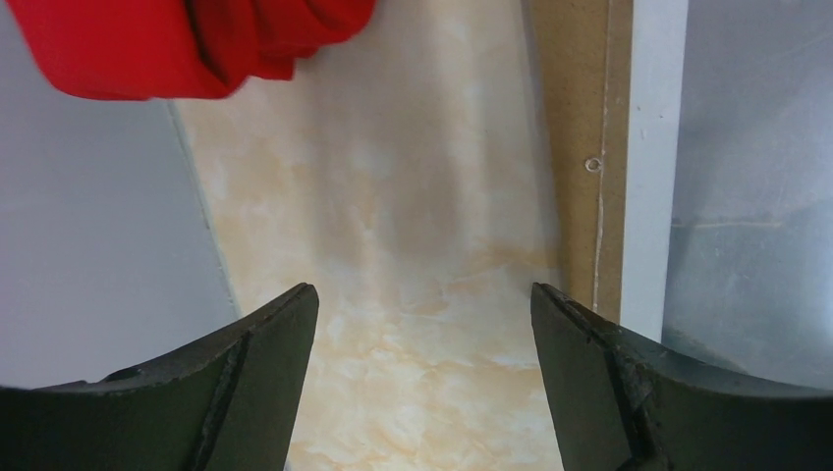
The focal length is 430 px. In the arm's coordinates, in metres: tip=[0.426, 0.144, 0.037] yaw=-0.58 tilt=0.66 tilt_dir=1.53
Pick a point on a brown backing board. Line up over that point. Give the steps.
Brown backing board: at (575, 147)
Spot straight below the gripper: (438, 274)
Error right in the image ≈ 0.045 m
Error up in the image ≈ 0.051 m
Image right, in the arm's axes = (cos(yaw), sin(yaw)) = (cos(-0.58), sin(-0.58)) = (0.836, -0.548)
Image up, in the arm's axes = (-sin(yaw), cos(yaw)) = (0.548, 0.836)
Move = error right × image right + error up × image up = 0.045 × (0.836, -0.548) + 0.051 × (0.548, 0.836) = (0.066, 0.018) m
New position = tip + move = (0.426, 0.144) + (0.066, 0.018) = (0.492, 0.162) m
Distance to move = √(0.066² + 0.018²) = 0.068 m
Already lined up (within 0.02 m)? 0.068 ≥ 0.02, so no
